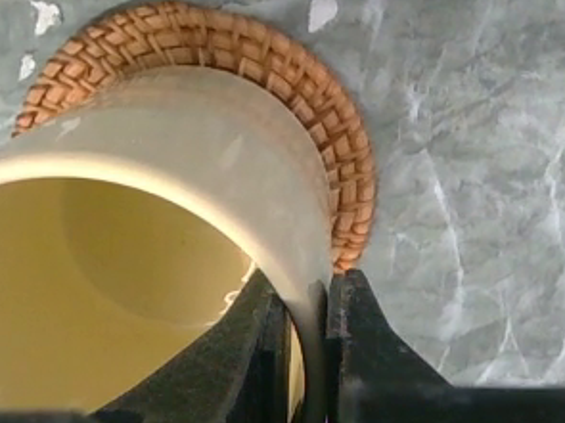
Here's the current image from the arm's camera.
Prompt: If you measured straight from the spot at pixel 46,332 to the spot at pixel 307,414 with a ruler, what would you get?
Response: 0.084 m

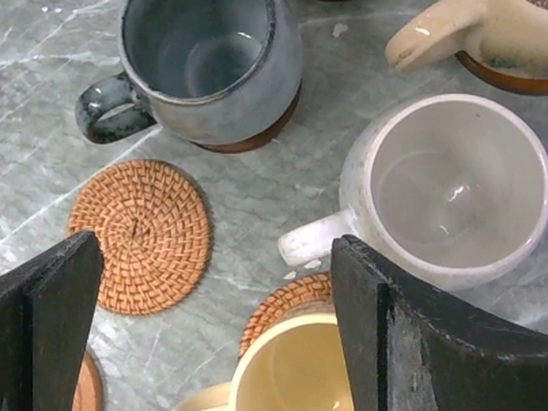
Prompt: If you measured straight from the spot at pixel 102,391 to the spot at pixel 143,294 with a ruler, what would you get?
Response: 0.069 m

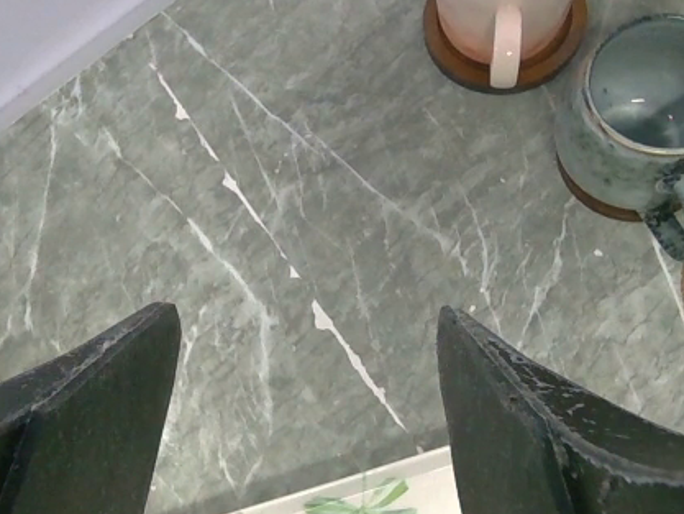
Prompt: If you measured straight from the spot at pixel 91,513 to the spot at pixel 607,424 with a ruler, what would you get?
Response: 0.076 m

